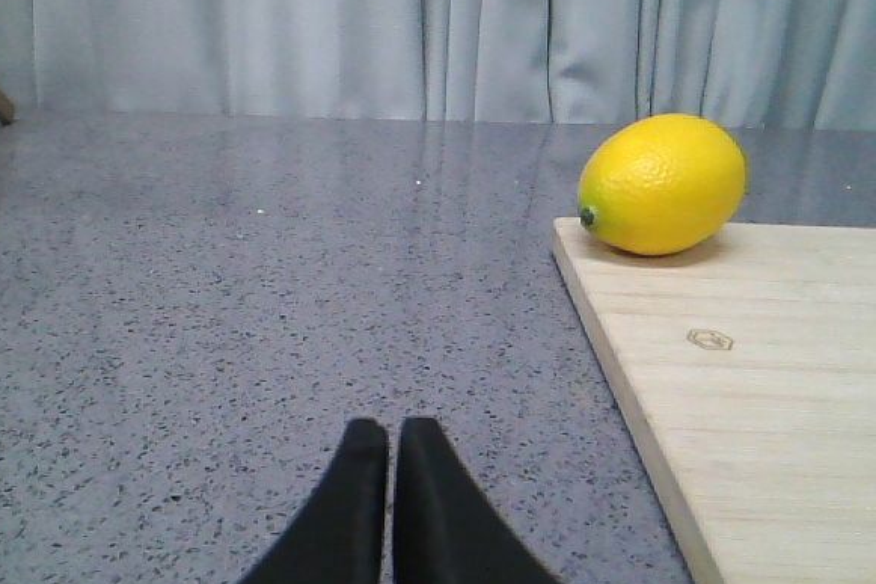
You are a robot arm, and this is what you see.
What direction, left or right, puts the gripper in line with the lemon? right
